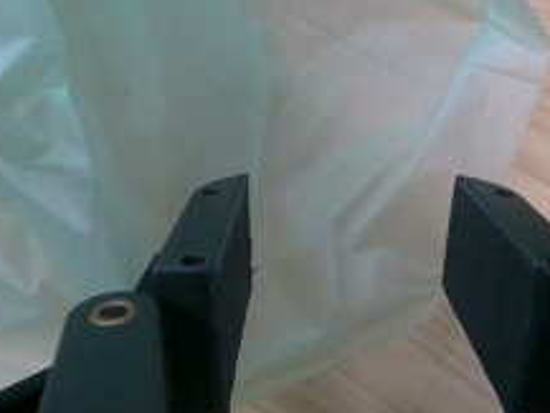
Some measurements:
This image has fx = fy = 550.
Operator: depth of the spot at pixel (295,368)
Answer in a sentence.
Robot: Judging by eye, the spot at pixel (295,368) is 14.9 cm from the camera.
Operator: i need the depth for the spot at pixel (335,214)
Answer in a sentence.
Robot: The estimated depth of the spot at pixel (335,214) from the camera is 16.6 cm.
Operator: Find the distance between the spot at pixel (409,300) and the camera. Tell me briefly.
Robot: The depth of the spot at pixel (409,300) is 15.8 cm.
Operator: Please compare the spot at pixel (424,353) and the spot at pixel (127,330) and say which is nearer to the camera. Answer in a sentence.
Robot: Of the spot at pixel (424,353) and the spot at pixel (127,330), the camera is closer to the spot at pixel (127,330).
Operator: Estimate the camera's range to the spot at pixel (470,236). Answer in a sentence.
Robot: The spot at pixel (470,236) is at a depth of 9.3 cm.
Operator: Give me the range from the camera to the spot at pixel (155,302). Answer in a sentence.
Robot: The spot at pixel (155,302) is at a depth of 7.3 cm.
Operator: The spot at pixel (127,330) is how far from the spot at pixel (424,353)? Answer in a sentence.
Robot: The real-world distance between the spot at pixel (424,353) and the spot at pixel (127,330) is approximately 10.6 cm.
